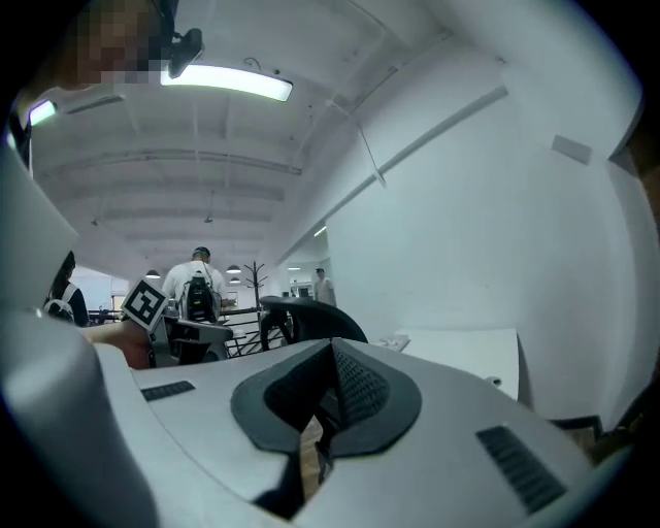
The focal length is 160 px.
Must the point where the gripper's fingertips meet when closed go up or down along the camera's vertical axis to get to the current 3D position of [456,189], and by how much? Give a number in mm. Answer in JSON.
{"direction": "up", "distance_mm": 541}

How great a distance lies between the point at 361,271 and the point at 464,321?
40.06 inches

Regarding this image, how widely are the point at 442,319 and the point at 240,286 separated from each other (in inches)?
276.23

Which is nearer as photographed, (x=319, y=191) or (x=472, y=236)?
(x=472, y=236)

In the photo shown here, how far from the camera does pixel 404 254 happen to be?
1.181 meters

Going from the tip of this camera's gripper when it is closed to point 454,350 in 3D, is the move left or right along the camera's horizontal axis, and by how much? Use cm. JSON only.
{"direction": "right", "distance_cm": 63.9}

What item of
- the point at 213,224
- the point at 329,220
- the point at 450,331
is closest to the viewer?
the point at 450,331

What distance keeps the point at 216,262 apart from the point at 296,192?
188.86 inches

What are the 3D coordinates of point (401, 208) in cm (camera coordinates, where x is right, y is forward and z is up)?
(57.7, 117.6, 44.6)

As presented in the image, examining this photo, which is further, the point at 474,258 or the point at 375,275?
the point at 375,275

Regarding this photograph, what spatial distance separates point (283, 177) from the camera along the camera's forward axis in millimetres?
3129

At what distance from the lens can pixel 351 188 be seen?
5.269 ft

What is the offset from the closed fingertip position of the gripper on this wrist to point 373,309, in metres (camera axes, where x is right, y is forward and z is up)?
(0.425, 1.358, -0.407)

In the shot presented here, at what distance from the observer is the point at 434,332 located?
913mm

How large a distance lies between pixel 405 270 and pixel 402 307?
312 mm

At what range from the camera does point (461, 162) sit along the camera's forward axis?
741 mm

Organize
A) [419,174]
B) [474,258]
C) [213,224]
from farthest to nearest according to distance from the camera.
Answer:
1. [213,224]
2. [419,174]
3. [474,258]

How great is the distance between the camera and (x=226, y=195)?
10.065 ft

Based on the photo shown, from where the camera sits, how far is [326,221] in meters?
2.129

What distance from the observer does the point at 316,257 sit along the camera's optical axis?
5459mm

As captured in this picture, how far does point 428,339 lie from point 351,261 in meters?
1.099

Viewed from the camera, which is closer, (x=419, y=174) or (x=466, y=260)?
(x=466, y=260)

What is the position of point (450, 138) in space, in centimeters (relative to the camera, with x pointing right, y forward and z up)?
(84.2, 76.1, 88.2)

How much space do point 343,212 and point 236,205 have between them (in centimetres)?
347.2

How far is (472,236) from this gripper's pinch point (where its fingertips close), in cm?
111.5

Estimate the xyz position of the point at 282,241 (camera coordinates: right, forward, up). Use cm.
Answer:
(-123.0, 377.1, 53.3)

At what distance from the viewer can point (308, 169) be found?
246.4 centimetres
